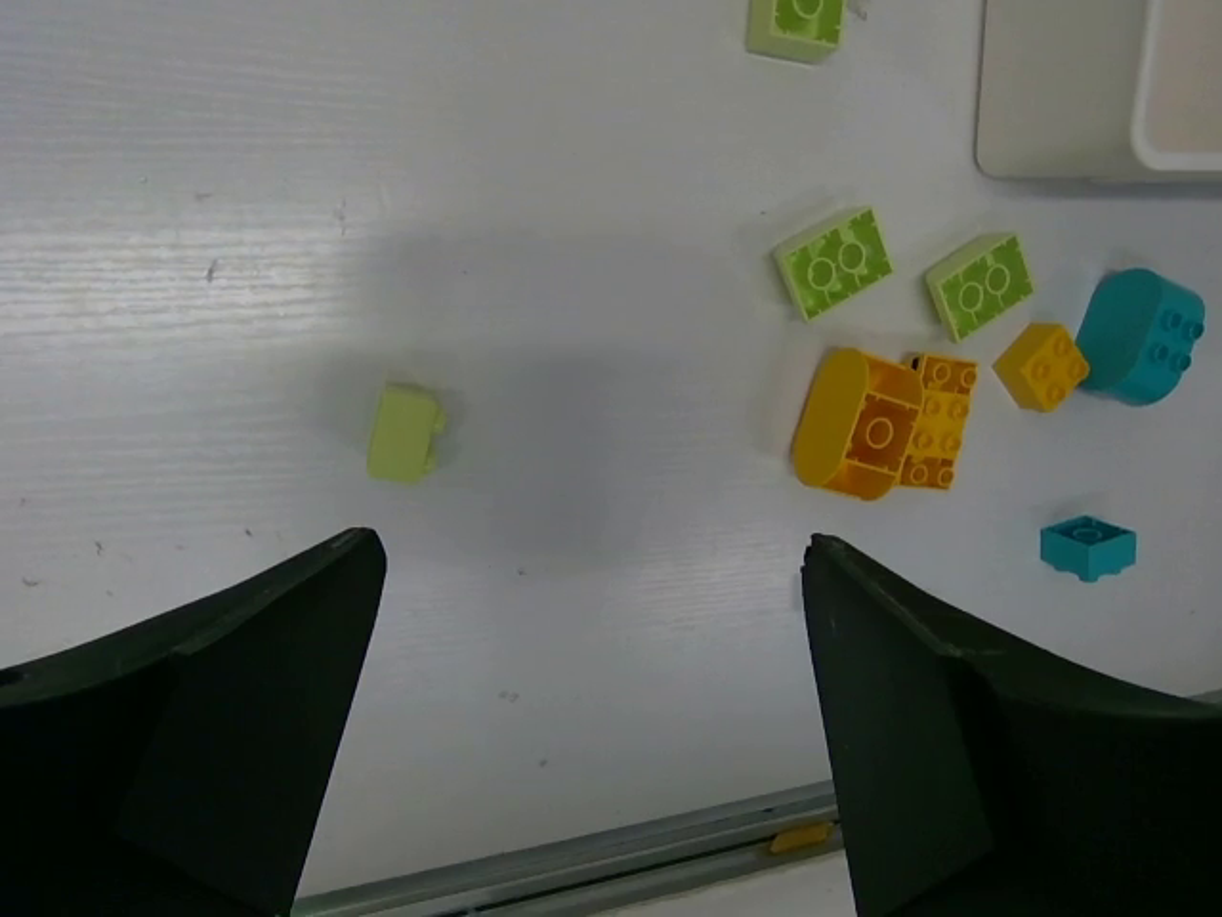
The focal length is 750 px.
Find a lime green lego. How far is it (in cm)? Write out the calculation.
Location: (982, 281)
Edges: (961, 251), (1000, 314)
Apparent size = √((1000 − 961)² + (314 − 251)²) = 74 px
Physical size ≈ 3.5 cm
Distance = focal length × physical size ÷ apparent size = 750 × 3.5 ÷ 74 = 35.5 cm
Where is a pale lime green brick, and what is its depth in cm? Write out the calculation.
Location: (409, 421)
Edges: (397, 479), (417, 388)
Apparent size = √((417 − 397)² + (479 − 388)²) = 93 px
Physical size ≈ 3.4 cm
Distance = focal length × physical size ÷ apparent size = 750 × 3.4 ÷ 93 = 27.4 cm
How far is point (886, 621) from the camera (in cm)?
9.4
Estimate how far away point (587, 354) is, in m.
0.313
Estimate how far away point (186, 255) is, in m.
0.263
